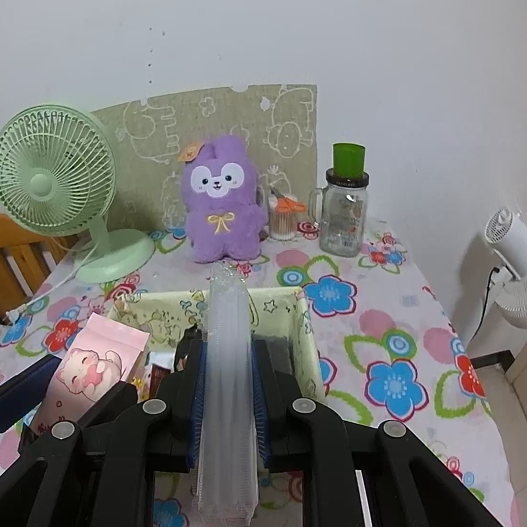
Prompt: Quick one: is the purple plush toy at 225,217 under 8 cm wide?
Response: no

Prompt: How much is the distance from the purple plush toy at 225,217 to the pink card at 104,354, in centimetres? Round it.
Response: 37 cm

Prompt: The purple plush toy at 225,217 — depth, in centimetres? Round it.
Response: 47 cm

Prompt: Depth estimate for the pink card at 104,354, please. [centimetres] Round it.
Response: 13 cm

